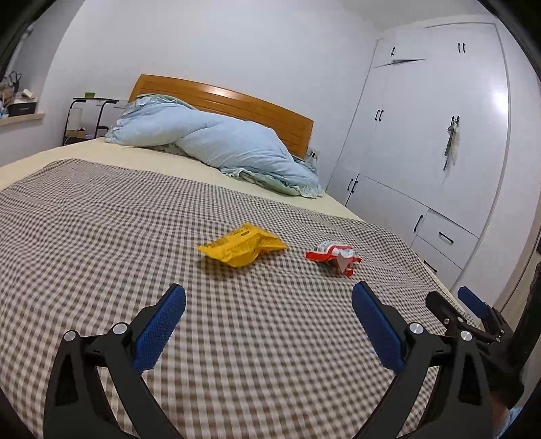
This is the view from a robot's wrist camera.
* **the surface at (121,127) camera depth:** 1021 mm
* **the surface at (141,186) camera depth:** 520 mm
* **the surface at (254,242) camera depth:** 354 mm
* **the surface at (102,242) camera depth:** 258 mm
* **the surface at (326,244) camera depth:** 454 mm
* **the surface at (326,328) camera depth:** 276 mm
